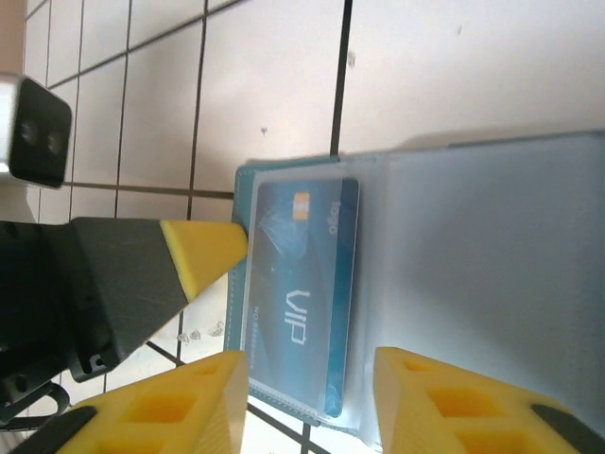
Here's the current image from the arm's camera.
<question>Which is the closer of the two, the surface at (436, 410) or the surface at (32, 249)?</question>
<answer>The surface at (436, 410).</answer>
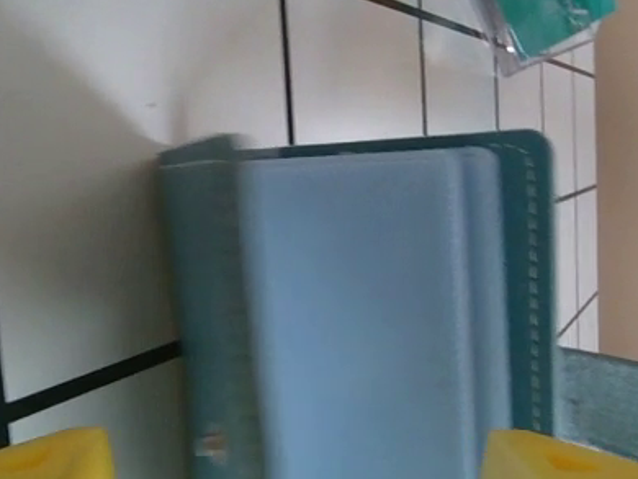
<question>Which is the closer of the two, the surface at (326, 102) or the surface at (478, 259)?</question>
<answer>The surface at (478, 259).</answer>
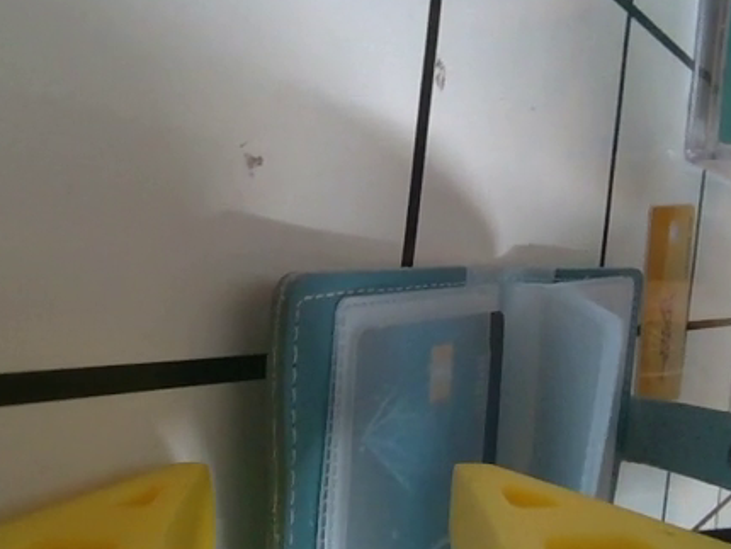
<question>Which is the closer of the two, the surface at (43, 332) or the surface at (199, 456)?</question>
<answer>The surface at (43, 332).</answer>
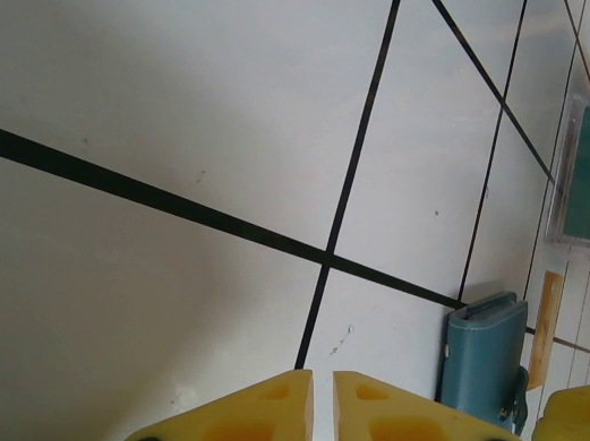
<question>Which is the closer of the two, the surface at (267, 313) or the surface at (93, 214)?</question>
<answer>The surface at (93, 214).</answer>
